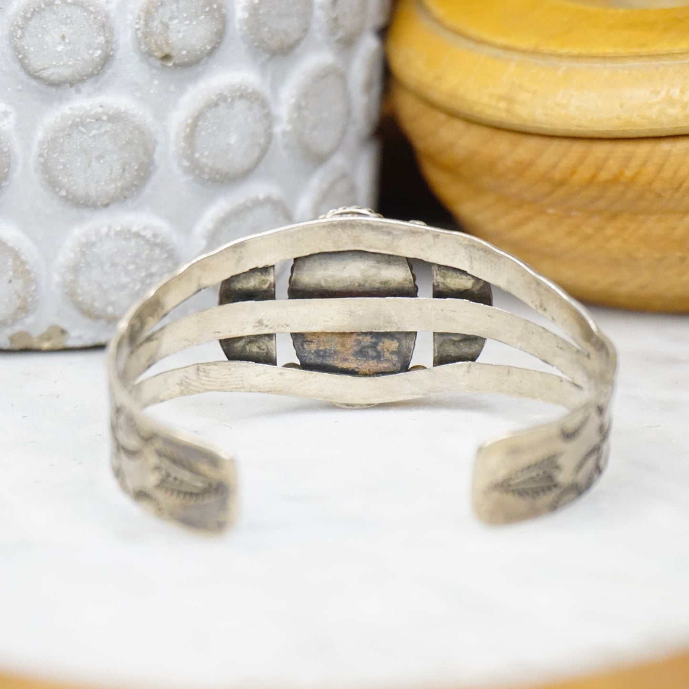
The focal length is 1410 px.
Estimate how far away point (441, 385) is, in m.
0.168
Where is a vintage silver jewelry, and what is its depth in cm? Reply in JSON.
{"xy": [360, 356], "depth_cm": 16.9}
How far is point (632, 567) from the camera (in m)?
0.135
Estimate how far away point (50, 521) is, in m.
0.141
